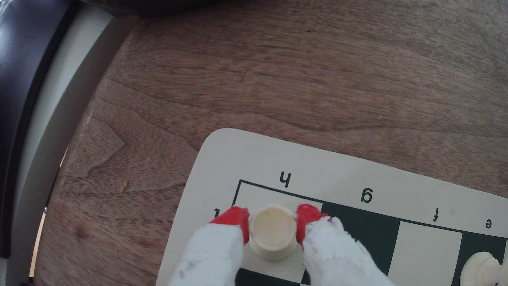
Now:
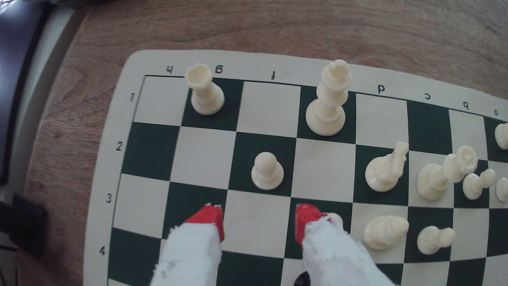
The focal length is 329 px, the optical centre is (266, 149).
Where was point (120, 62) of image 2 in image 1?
[193, 140]
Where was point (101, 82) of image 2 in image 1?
[157, 169]
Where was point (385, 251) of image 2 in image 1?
out of view
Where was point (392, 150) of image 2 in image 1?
out of view
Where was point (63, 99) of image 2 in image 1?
[88, 176]
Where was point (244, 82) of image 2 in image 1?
[401, 223]
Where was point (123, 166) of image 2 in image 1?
out of view
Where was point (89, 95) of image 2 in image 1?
[135, 186]
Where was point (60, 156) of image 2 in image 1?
[87, 269]
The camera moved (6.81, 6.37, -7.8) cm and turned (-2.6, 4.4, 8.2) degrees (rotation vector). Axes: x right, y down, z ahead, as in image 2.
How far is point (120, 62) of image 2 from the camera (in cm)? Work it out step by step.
In image 1: (193, 140)
Lens distortion: too large to triangulate
Estimated depth: about 22.7 cm
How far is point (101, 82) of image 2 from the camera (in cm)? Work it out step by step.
In image 1: (157, 169)
Lens distortion: too large to triangulate
Estimated depth: about 22.3 cm
